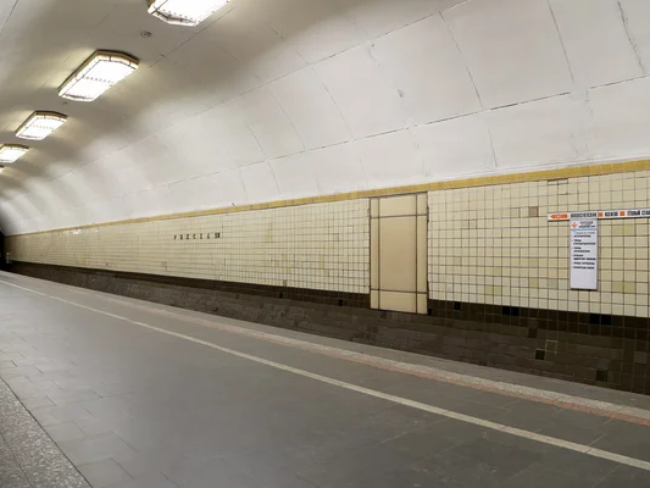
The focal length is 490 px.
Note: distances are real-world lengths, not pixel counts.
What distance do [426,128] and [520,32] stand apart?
1632mm

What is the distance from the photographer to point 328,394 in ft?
15.1

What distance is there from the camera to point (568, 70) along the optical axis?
15.6ft

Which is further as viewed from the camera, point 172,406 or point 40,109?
point 40,109

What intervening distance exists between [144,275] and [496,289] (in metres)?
10.5

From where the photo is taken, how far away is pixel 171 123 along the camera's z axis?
9.61 meters

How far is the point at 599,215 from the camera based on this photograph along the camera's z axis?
4.86m

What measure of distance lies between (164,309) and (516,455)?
352 inches

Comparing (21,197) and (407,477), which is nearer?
(407,477)

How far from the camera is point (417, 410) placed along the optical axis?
4140 millimetres

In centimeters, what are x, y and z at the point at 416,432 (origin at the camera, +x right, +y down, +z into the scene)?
(68, 139, 365)

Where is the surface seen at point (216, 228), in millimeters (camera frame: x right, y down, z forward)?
(-2311, -325, 10526)

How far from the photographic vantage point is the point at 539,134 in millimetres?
5224

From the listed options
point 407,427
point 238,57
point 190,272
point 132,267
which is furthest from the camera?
point 132,267

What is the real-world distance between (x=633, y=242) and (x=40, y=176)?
1868cm

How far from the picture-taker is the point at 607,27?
4.33 m

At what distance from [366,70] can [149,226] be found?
8.95 meters

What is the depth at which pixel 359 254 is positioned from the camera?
7.34m

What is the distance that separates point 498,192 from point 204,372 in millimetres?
3857

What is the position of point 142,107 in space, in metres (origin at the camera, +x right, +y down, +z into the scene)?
(-3.49, -2.60, 9.44)

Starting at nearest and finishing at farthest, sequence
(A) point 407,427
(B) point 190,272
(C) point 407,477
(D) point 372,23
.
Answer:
(C) point 407,477, (A) point 407,427, (D) point 372,23, (B) point 190,272

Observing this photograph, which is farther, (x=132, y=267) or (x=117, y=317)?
(x=132, y=267)

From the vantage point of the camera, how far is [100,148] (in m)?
12.5
